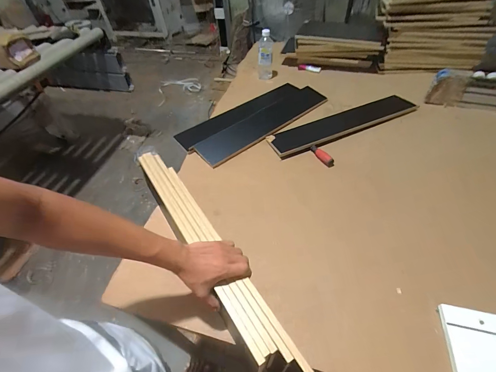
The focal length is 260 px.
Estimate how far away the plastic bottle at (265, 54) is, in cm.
115.5
